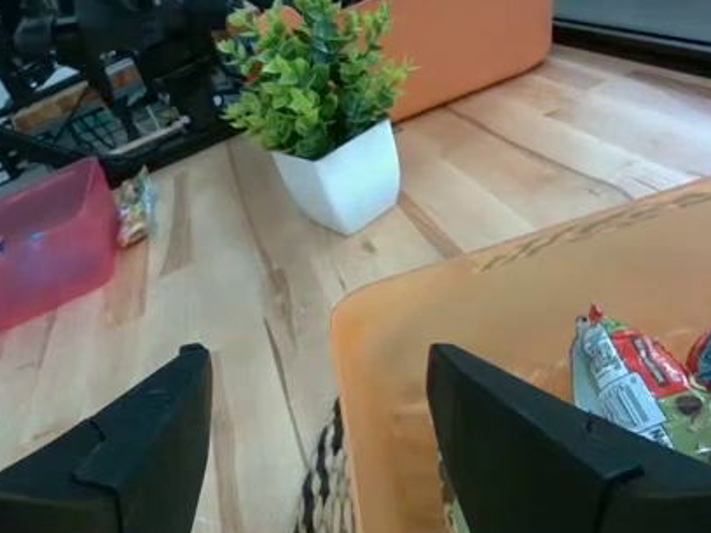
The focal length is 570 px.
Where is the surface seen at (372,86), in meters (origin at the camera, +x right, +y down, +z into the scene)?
(0.010, -0.115, 0.371)

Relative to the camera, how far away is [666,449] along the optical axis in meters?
0.071

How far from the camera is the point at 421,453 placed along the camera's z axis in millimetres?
244

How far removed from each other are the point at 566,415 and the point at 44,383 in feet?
1.301

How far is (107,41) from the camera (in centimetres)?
45.1

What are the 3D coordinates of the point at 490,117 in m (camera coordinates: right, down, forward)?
(0.113, -0.128, 0.510)

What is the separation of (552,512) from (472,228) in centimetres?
31.9

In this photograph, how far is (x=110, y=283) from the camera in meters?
0.474

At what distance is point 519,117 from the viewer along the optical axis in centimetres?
49.2

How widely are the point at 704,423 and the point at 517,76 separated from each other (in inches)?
17.24

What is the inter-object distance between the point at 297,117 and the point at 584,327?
0.679 feet

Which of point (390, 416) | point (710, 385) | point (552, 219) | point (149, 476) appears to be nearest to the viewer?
point (149, 476)

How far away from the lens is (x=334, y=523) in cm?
22.8

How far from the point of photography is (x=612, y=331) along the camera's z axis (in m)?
0.229

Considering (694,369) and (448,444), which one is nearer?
(448,444)

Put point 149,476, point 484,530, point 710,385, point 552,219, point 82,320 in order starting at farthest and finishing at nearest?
1. point 82,320
2. point 552,219
3. point 710,385
4. point 484,530
5. point 149,476

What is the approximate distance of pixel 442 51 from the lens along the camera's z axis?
525 mm

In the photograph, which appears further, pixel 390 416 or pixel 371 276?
pixel 371 276

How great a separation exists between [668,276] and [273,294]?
23.1 cm

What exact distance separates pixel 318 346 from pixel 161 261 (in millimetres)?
220

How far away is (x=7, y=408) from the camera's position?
0.369 meters

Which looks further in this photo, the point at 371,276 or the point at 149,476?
the point at 371,276

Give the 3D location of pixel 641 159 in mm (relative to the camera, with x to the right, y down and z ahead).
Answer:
(180, -68, 388)
